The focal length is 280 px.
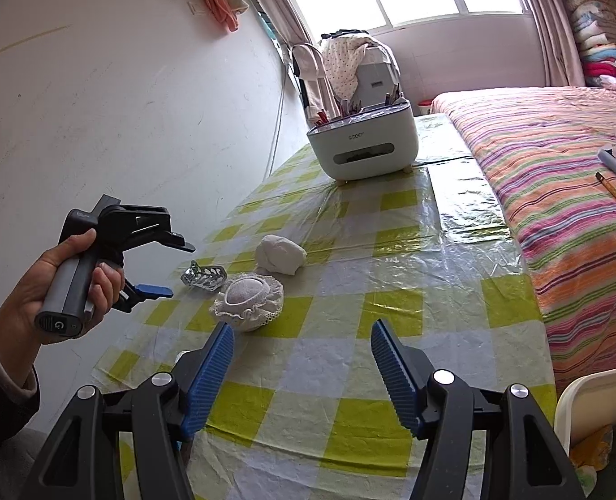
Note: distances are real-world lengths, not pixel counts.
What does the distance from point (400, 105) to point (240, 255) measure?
39.1 centimetres

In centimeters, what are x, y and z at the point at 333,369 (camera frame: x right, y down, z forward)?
(2.0, 9.5, 20.5)

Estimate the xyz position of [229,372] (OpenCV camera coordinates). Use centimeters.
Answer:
(-7.5, 11.7, 23.8)

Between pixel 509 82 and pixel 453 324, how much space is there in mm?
2811

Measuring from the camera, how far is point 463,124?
669 millimetres

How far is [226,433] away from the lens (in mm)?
180

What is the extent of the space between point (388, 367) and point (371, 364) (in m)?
0.112

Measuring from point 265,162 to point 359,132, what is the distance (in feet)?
2.690

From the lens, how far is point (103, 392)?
261mm

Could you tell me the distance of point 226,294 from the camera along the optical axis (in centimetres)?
27.9

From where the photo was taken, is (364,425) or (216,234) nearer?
(364,425)

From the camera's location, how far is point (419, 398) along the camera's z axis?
70 mm

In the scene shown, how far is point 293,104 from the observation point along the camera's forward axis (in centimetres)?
147.1

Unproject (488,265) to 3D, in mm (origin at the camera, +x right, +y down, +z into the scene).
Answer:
(173, 14, 224)

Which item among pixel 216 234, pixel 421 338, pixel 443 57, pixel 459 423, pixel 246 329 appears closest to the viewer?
pixel 459 423

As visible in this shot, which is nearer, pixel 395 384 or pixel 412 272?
pixel 395 384

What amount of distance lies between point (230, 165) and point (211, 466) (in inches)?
38.56

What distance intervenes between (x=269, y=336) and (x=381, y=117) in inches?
14.71

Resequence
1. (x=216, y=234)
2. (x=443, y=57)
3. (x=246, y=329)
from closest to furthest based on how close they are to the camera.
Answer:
(x=246, y=329)
(x=216, y=234)
(x=443, y=57)

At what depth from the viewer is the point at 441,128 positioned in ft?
2.129

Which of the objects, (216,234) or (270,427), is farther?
(216,234)

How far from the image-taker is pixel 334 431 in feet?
0.519

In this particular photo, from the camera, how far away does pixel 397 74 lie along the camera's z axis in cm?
174.5
